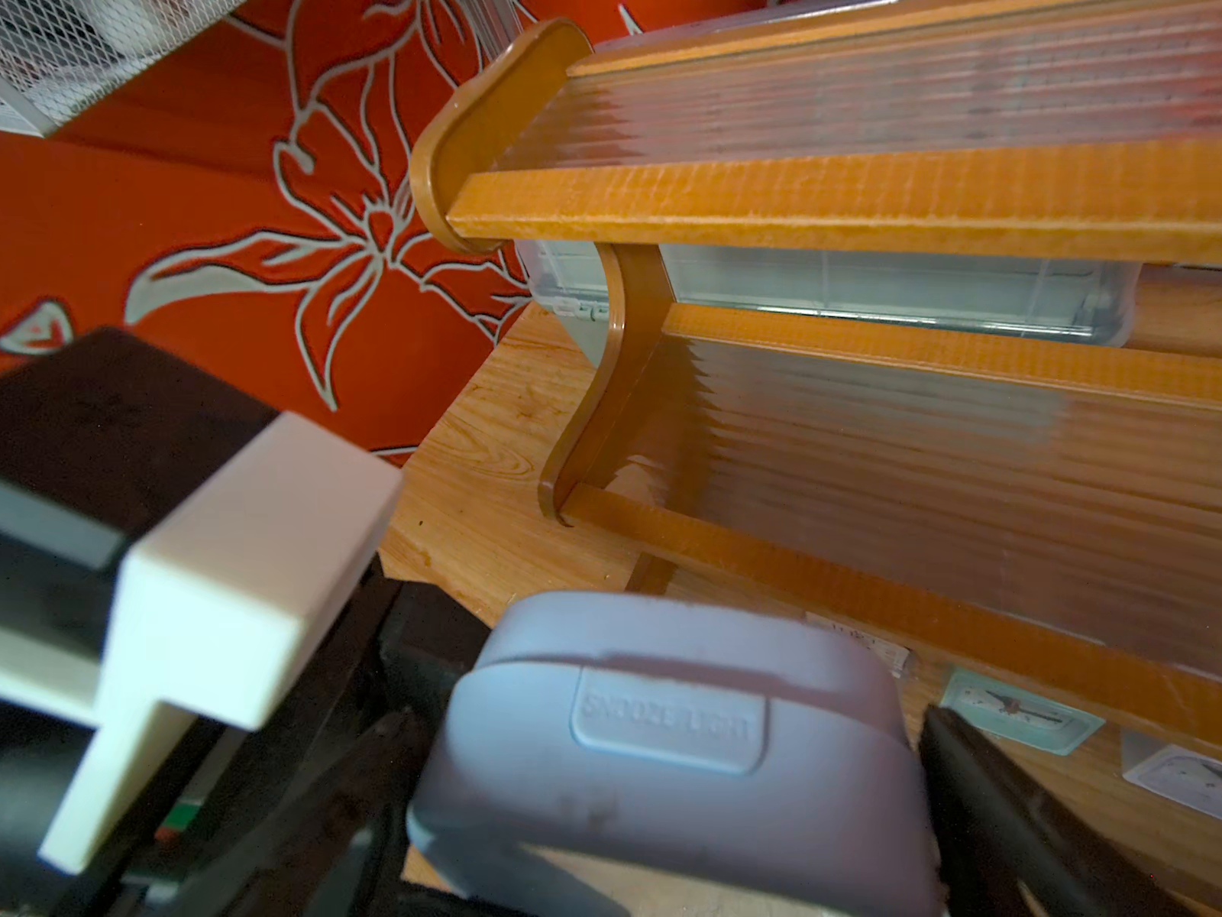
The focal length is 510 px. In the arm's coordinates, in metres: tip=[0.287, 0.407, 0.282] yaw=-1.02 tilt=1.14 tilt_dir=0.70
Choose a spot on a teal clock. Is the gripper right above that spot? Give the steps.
Teal clock: pixel (1014, 711)
Going straight down, the gripper lands at: (671, 740)
Offset right in the picture ≈ 0.112 m
Offset up in the picture ≈ 0.044 m
Picture right, in the arm's axes = (cos(yaw), sin(yaw)) = (cos(-1.02), sin(-1.02)) = (0.523, -0.852)
Picture up, in the arm's axes = (-sin(yaw), cos(yaw)) = (0.852, 0.523)
Move = offset right · picture right + offset up · picture up = 0.112 · (0.523, -0.852) + 0.044 · (0.852, 0.523) = (0.096, -0.072) m
Goal = tip + move = (0.287, 0.407) + (0.096, -0.072) = (0.383, 0.335) m
Length of the move = √(0.096² + (-0.072)²) = 0.120 m
Lined up (within 0.02 m)? 0.120 ≥ 0.02, so no
